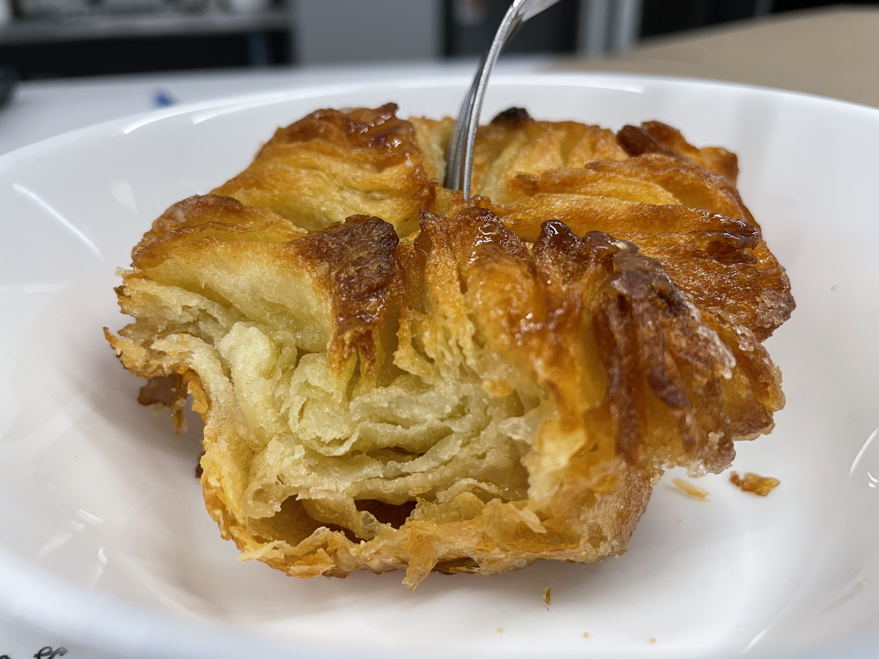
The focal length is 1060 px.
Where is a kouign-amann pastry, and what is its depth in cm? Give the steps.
Pixel: (453, 337)
Edges: (131, 368), (790, 310)
Size in the image = √((790 − 131)² + (368 − 310)²) = 662 px
Actual size ≈ 9.5 cm
Depth = focal length × actual size ÷ size in the image = 1060 × 9.5 ÷ 662 = 15.2 cm
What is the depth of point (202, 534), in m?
0.167
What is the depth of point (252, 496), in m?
0.150
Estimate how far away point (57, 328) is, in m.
0.177
